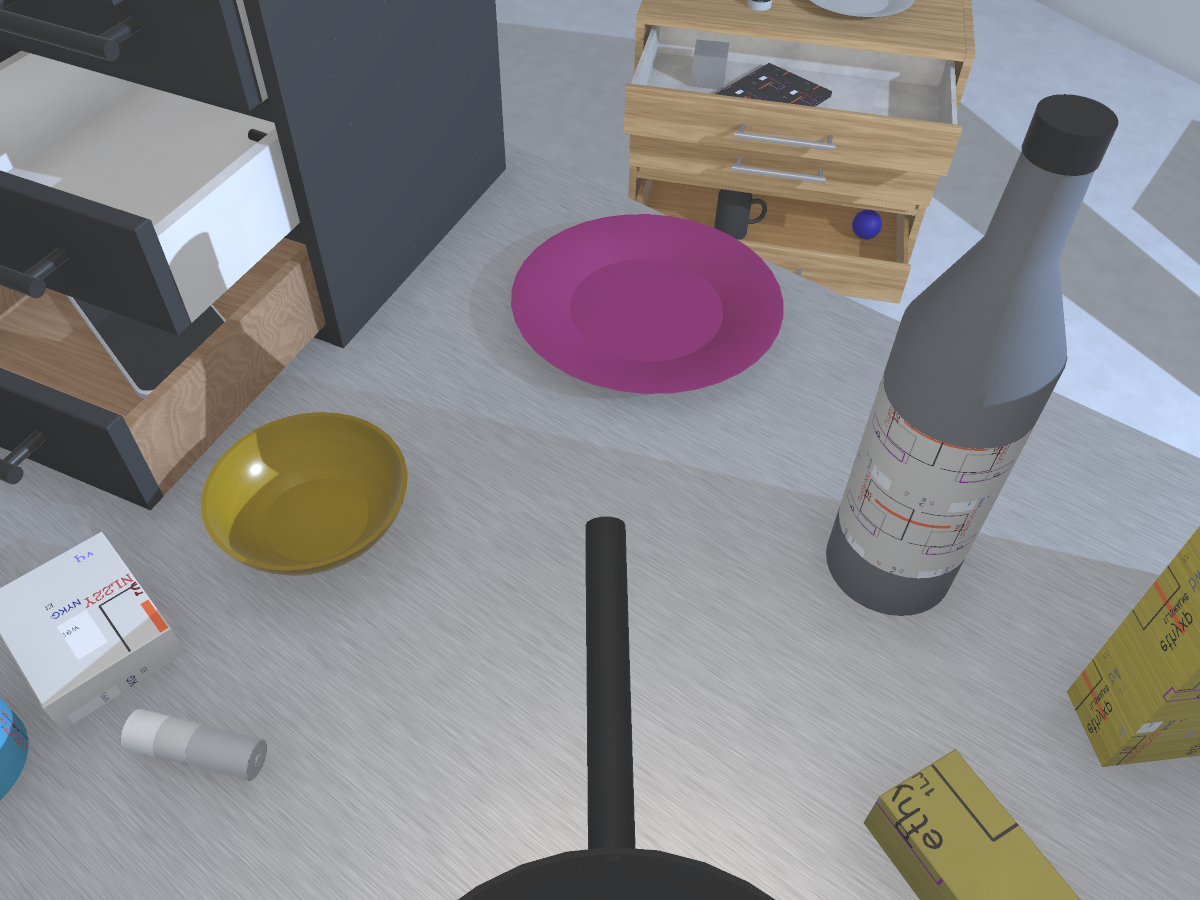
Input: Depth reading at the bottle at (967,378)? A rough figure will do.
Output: 44 cm.
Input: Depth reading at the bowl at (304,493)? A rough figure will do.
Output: 63 cm.
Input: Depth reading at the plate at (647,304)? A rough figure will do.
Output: 75 cm.
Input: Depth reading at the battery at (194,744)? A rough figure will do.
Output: 50 cm.
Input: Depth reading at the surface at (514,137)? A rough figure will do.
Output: 253 cm.
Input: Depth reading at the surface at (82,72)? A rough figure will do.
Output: 71 cm.
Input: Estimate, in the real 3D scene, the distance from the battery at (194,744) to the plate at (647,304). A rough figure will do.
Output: 43 cm.
